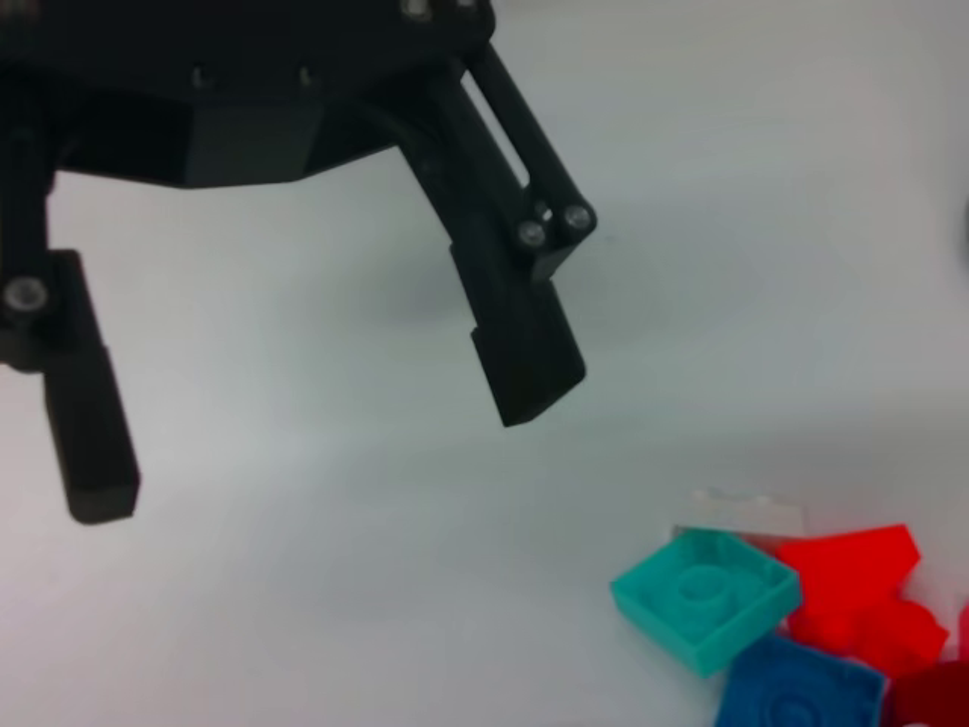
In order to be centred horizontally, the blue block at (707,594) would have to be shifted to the left.
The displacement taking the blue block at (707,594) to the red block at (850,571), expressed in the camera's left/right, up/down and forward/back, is 35 mm to the right, 4 mm up and 5 mm forward.
